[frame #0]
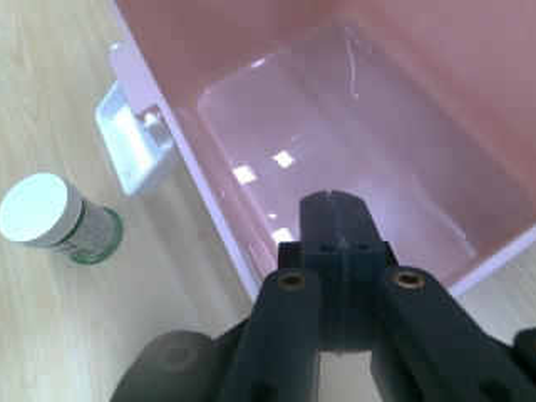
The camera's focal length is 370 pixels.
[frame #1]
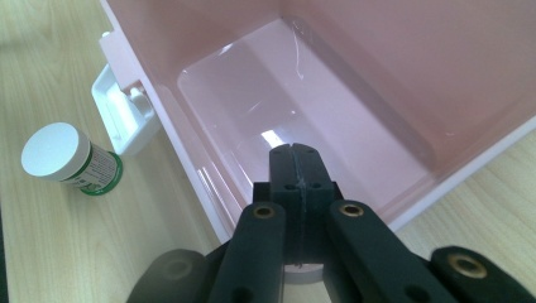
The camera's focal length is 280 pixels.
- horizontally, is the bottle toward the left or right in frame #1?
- left
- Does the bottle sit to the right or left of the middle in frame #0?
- left
